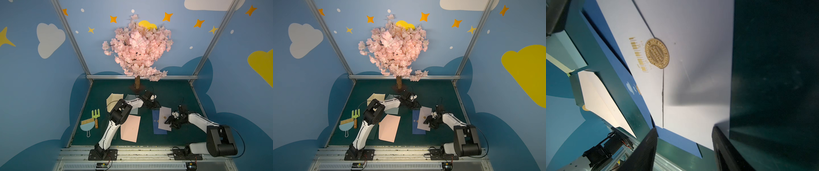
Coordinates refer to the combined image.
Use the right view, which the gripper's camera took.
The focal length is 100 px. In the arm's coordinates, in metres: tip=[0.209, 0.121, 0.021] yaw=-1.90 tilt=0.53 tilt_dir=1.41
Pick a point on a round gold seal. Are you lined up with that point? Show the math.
Round gold seal: pixel (656, 53)
Going straight down, the gripper lands at: (691, 120)
Error right in the picture ~ -0.038 m
Error up in the picture ~ 0.066 m
Picture right, in the arm's axes = (cos(yaw), sin(yaw)) = (cos(-1.90), sin(-1.90)) = (-0.323, -0.946)
Picture up, in the arm's axes = (-sin(yaw), cos(yaw)) = (0.946, -0.323)
Move = error right * picture right + error up * picture up = -0.038 * (-0.323, -0.946) + 0.066 * (0.946, -0.323) = (0.075, 0.015) m
New position = tip + move = (0.209, 0.121) + (0.075, 0.015) = (0.284, 0.136) m
Distance to move = sqrt(0.075**2 + 0.015**2) = 0.076 m
Lined up (within 0.02 m)? 0.076 >= 0.02, so no
